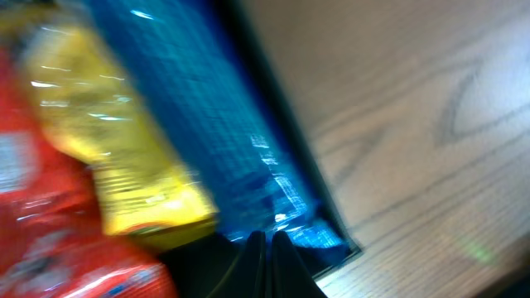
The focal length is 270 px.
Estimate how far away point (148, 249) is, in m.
0.130
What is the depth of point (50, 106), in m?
0.110
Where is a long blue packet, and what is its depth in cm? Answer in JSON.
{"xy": [166, 37], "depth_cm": 7.9}
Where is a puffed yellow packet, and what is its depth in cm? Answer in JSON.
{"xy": [157, 207], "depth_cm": 12.1}
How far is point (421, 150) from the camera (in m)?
0.198
